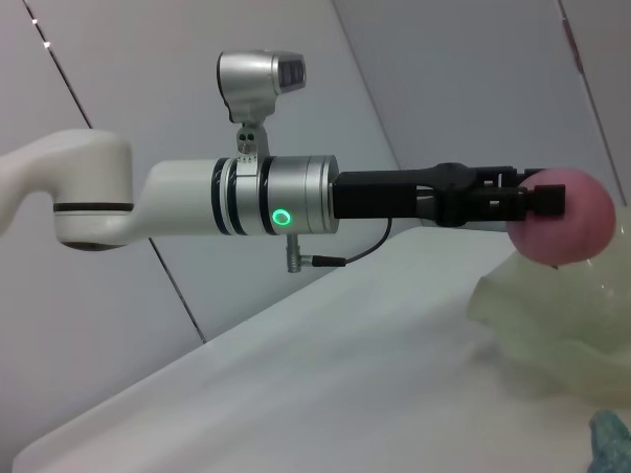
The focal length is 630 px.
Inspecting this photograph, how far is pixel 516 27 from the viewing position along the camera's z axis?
59.0 cm

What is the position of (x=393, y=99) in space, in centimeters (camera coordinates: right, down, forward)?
(10.7, -18.5, 86.1)

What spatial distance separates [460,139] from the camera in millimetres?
766

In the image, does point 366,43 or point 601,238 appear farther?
point 366,43

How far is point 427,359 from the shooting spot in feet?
1.772

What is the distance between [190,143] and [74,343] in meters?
0.288

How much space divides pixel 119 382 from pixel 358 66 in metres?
0.536

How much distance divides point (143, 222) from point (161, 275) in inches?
15.20

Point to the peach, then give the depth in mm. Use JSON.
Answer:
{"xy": [571, 222], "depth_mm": 381}

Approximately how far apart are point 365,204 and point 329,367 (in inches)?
9.17

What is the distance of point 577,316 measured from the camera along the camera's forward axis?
0.489 metres

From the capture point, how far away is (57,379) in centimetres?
78.0

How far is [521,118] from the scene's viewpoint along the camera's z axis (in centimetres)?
64.6

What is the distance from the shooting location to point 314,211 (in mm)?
430

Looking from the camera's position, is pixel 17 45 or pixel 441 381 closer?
pixel 441 381

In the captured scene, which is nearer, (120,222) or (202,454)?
(120,222)

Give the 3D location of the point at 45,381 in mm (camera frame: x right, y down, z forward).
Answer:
(-326, 175, 775)

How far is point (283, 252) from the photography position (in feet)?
2.911
